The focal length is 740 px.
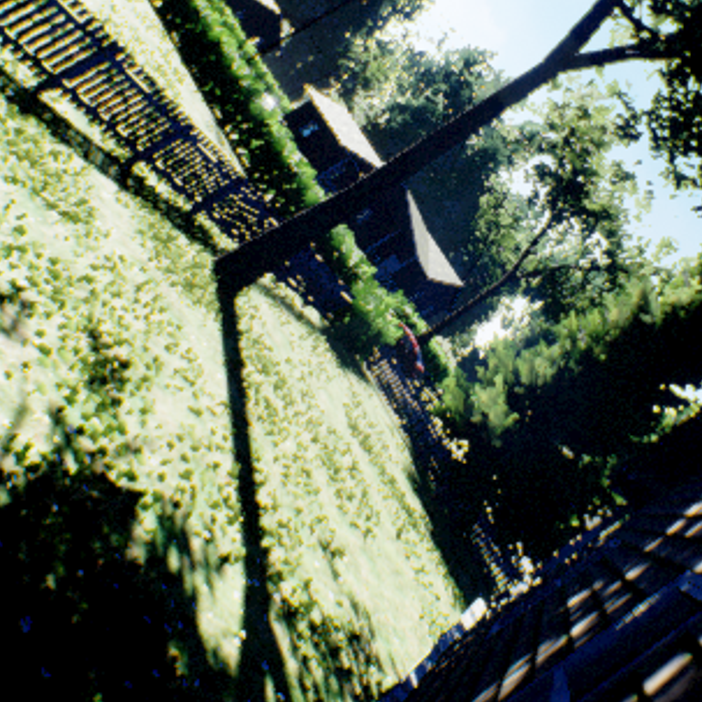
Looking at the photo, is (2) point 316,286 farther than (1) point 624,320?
No

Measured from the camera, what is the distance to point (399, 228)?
54744mm

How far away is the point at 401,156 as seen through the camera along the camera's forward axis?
14.9 m

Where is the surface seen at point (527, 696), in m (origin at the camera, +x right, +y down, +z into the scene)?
(0.84, 1.56, 3.73)

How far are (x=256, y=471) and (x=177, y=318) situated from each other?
2.50 m

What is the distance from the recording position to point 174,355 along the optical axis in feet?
34.5

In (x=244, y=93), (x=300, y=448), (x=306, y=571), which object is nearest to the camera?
(x=306, y=571)

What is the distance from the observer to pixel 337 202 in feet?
49.1

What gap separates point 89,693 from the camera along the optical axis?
17.9 ft

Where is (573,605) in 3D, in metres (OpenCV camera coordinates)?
(1.59, 1.75, 5.51)

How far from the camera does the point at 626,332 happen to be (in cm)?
2405

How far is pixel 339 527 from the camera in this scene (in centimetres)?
1331

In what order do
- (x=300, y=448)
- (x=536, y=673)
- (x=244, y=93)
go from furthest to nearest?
(x=244, y=93) → (x=300, y=448) → (x=536, y=673)

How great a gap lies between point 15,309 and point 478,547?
21.6m

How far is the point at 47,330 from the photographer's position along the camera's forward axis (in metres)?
7.68

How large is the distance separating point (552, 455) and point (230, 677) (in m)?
17.3

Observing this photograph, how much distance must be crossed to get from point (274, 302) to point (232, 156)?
11.4 meters

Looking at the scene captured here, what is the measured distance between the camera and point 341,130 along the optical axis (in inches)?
2508

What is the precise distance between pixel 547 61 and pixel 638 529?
10.7 metres

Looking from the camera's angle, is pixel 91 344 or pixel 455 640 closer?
pixel 91 344

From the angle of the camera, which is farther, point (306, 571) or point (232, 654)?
point (306, 571)

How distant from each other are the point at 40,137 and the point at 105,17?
1177cm

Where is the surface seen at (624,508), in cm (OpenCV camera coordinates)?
(539, 302, 1480)
